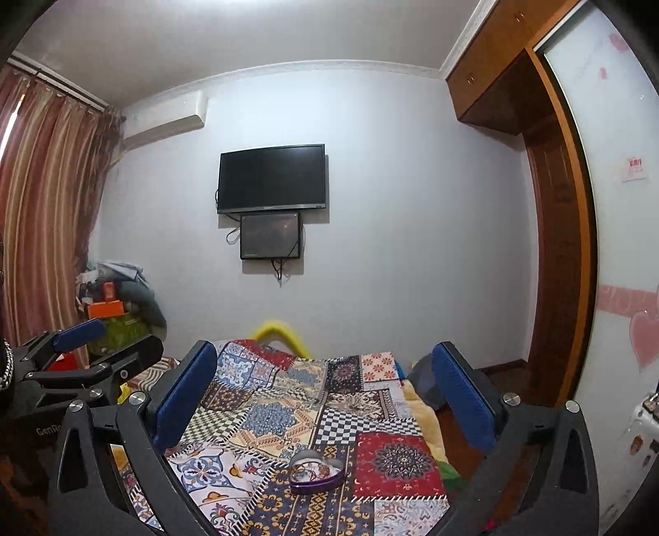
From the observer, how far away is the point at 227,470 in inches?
12.95

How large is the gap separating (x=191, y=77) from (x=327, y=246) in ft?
6.38

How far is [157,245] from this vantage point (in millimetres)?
1671

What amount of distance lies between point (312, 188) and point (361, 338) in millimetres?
1030

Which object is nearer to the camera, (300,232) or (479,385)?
(479,385)

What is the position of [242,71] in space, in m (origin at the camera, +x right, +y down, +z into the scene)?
(-0.665, -1.698, 1.576)

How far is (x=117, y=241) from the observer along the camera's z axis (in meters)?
1.68

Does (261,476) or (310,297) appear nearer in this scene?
(261,476)

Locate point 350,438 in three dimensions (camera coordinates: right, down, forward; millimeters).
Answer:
(63, 358, 464)

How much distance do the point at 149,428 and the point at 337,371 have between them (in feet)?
3.08

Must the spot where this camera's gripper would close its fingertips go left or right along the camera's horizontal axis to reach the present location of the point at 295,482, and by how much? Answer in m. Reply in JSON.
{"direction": "left", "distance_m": 0.042}

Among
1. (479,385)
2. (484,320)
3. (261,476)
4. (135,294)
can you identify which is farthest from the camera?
(484,320)

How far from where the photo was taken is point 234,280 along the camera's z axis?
1669mm

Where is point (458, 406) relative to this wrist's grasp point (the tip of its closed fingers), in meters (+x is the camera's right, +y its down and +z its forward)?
(0.063, 0.025, -0.036)

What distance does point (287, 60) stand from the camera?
1.54 meters

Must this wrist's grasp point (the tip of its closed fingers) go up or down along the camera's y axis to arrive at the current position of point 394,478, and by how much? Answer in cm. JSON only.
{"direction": "down", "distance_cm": 32.0}

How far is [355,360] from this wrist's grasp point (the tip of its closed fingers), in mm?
894

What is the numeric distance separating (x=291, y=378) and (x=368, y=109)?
70.49 inches

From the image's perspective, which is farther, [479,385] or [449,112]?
[449,112]

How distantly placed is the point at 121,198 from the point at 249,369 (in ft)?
6.57

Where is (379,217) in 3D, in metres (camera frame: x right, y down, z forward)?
(0.378, -0.358, 1.609)

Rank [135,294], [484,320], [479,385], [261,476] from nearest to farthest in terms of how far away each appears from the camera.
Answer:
[479,385], [261,476], [135,294], [484,320]

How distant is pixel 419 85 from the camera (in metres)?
1.54

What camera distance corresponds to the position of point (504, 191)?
61.18 inches

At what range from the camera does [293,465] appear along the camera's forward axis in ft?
1.17

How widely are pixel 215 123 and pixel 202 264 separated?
1.11 m

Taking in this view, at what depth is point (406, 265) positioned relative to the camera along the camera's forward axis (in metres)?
1.62
